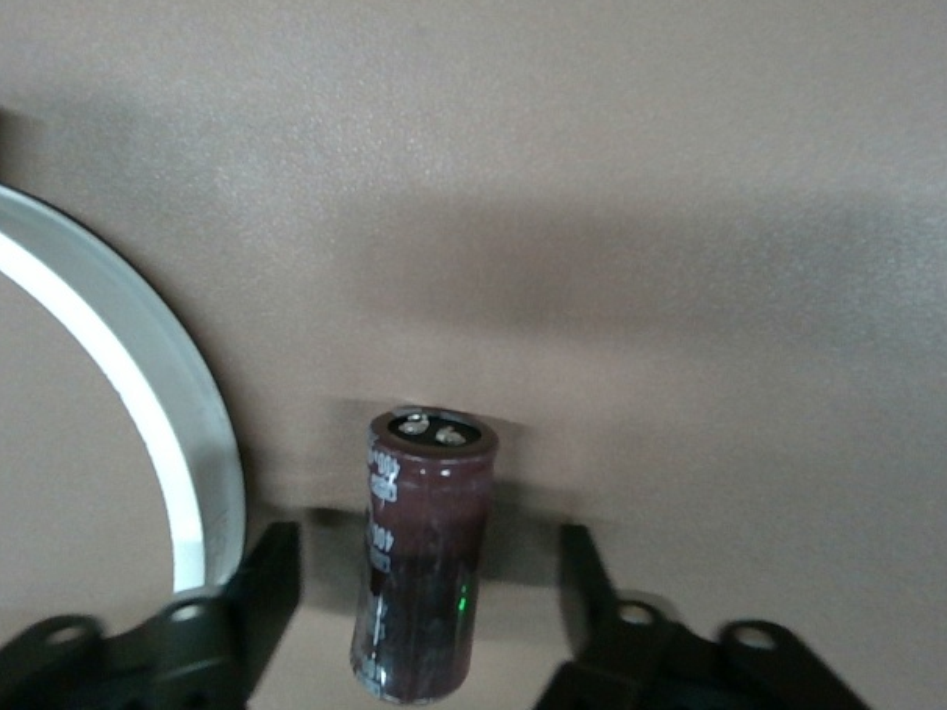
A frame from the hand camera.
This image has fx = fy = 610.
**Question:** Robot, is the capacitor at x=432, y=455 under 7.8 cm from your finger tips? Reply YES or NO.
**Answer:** YES.

